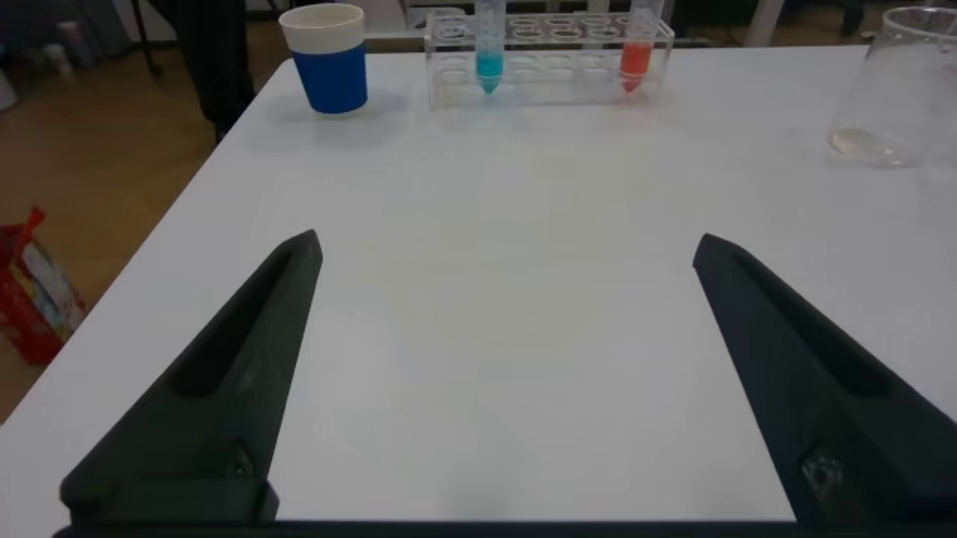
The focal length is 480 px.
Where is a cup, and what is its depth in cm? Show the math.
Location: (323, 29)
Edge pixels: (295, 60), (364, 57)
Size in the image = sqrt((364 - 295)^2 + (60 - 57)^2) = 69 px
Actual size: about 6.3 cm
Depth = focal length * actual size / size in the image = 480 * 6.3 / 69 = 43.8 cm
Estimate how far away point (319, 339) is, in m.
0.284
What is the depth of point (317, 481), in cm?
22.5
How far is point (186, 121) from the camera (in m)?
2.061
